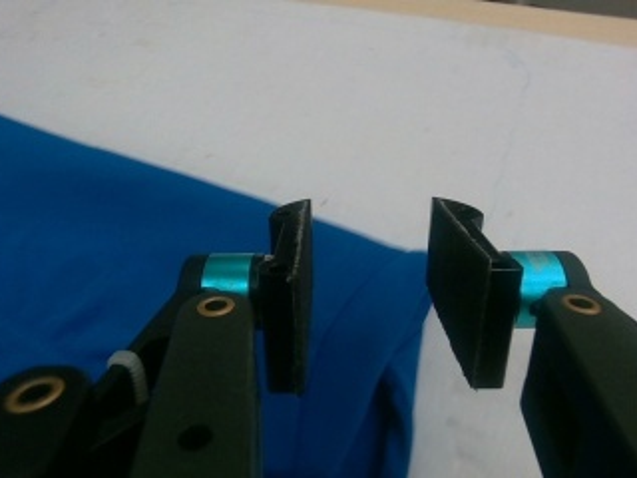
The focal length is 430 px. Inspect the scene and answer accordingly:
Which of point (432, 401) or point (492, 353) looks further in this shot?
point (432, 401)

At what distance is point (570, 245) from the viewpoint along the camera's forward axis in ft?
0.601

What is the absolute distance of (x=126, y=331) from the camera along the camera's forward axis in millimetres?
175

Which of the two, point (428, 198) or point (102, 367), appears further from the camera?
point (428, 198)

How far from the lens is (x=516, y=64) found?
26.8 cm

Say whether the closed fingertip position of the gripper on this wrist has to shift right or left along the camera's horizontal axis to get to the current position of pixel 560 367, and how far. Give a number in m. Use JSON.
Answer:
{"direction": "right", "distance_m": 0.025}

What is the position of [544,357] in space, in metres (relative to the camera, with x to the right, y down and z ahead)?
(0.037, 0.019, 0.070)

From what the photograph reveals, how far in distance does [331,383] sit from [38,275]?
0.143 metres

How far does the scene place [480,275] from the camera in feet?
0.263

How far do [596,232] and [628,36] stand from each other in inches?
6.97

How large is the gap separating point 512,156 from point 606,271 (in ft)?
0.244

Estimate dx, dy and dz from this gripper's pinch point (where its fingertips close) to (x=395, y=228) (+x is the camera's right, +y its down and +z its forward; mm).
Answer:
(24, -11, 86)

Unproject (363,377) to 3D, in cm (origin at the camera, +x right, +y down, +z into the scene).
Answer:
(1.6, 4.8, 15.1)

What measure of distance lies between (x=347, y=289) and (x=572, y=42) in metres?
0.238

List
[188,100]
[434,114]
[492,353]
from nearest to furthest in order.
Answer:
[492,353] → [434,114] → [188,100]

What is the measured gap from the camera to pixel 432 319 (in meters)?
0.169

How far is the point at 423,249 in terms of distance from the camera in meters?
0.189

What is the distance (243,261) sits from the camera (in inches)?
3.40

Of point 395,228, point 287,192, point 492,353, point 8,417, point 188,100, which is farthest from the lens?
point 188,100

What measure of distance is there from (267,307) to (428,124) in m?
0.191

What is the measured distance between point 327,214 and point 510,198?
0.286 feet

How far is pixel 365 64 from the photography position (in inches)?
11.16

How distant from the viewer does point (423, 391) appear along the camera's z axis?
0.153 m

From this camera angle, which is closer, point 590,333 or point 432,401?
point 590,333

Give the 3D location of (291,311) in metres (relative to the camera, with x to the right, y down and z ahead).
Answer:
(-0.005, 0.013, 0.080)

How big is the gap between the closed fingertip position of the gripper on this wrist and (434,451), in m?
0.075

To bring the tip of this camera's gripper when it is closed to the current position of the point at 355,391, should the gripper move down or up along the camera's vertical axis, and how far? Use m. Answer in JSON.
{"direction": "down", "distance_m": 0.046}
